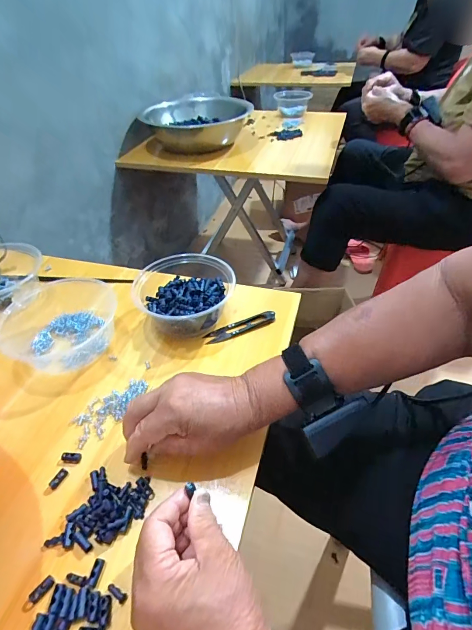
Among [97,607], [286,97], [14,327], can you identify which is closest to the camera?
[97,607]

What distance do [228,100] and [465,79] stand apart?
59.7cm

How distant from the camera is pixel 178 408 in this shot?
0.30 metres

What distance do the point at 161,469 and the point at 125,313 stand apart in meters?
0.24

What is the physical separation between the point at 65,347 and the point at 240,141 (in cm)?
87.2

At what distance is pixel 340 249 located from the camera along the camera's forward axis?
96.4 centimetres

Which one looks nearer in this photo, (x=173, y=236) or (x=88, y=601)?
(x=88, y=601)

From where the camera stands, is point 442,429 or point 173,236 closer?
point 442,429

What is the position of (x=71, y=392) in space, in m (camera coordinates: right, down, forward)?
(-0.192, 0.091, 0.409)

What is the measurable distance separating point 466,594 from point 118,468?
29.1 cm

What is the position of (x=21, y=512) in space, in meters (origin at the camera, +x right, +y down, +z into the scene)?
(-0.197, 0.182, 0.322)

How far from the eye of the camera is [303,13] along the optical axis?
67.02 inches

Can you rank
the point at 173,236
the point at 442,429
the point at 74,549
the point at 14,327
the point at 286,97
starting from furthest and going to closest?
1. the point at 173,236
2. the point at 286,97
3. the point at 14,327
4. the point at 442,429
5. the point at 74,549

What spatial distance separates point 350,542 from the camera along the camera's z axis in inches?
14.70

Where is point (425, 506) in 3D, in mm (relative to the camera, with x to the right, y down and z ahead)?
(158, 160, 293)

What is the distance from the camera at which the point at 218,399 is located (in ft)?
1.04

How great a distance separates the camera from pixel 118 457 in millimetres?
356

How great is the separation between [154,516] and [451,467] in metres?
0.24

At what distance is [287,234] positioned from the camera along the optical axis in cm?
146.6

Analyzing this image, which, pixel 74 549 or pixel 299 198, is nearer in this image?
pixel 74 549

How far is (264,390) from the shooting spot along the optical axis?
0.32 m

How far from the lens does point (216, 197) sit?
5.222 ft

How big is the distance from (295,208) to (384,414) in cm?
126.2
